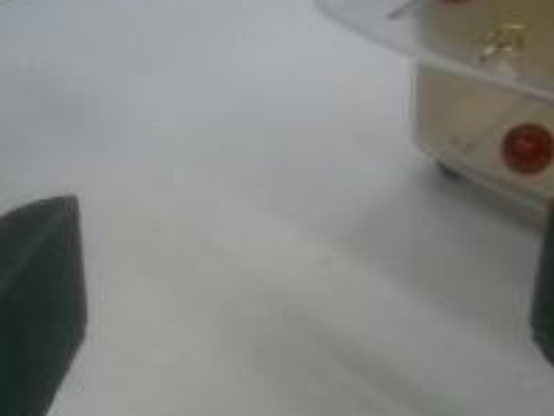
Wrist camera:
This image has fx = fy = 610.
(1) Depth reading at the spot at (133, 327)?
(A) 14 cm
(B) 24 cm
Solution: B
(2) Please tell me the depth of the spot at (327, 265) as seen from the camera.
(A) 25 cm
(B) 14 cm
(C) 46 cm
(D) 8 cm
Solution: A
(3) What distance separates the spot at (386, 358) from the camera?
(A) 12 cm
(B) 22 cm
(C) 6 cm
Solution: B
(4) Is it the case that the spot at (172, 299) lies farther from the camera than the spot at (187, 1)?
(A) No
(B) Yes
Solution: A
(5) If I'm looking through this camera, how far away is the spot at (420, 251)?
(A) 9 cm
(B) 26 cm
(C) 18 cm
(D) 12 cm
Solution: B
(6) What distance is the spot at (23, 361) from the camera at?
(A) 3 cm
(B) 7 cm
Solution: B
